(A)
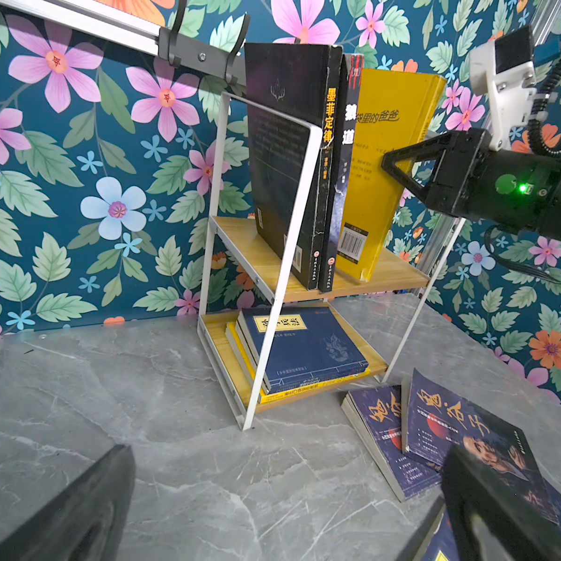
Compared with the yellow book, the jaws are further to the left in the image.
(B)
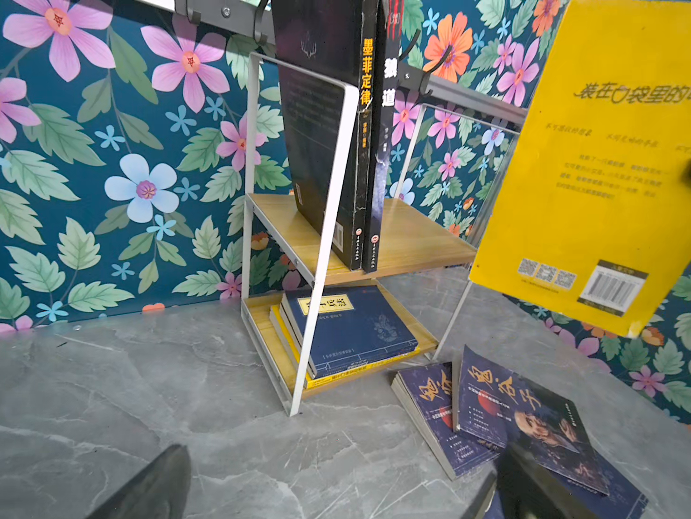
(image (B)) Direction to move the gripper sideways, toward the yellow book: right.
